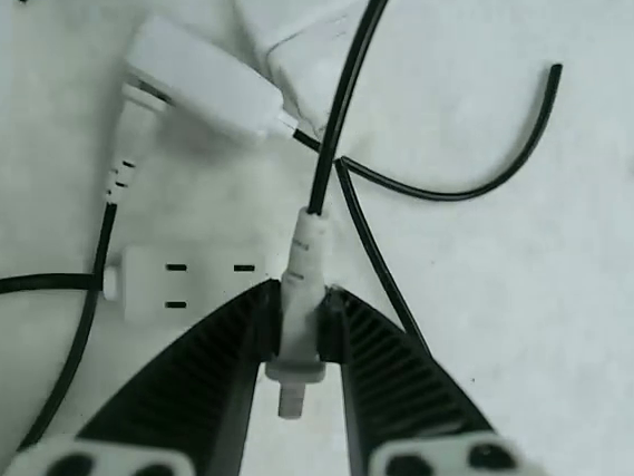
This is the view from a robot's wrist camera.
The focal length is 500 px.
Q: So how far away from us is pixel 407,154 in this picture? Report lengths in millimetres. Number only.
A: 186
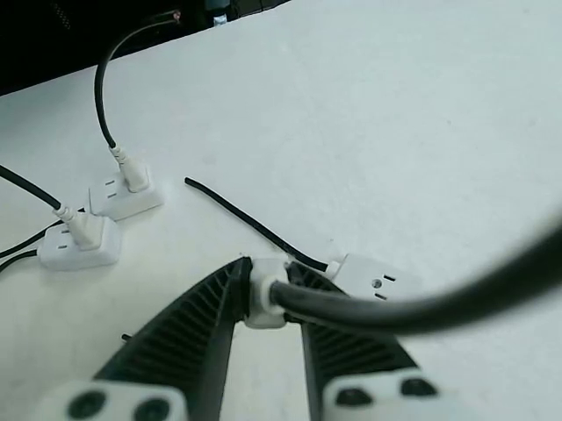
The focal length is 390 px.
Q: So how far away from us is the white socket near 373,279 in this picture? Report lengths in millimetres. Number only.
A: 226
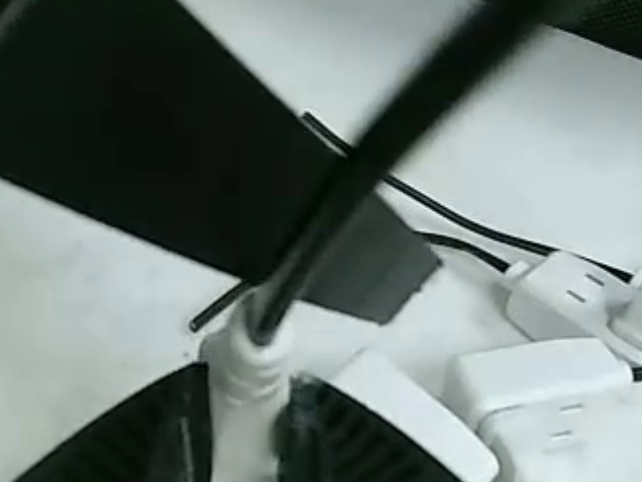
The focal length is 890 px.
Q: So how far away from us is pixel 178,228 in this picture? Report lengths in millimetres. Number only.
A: 98
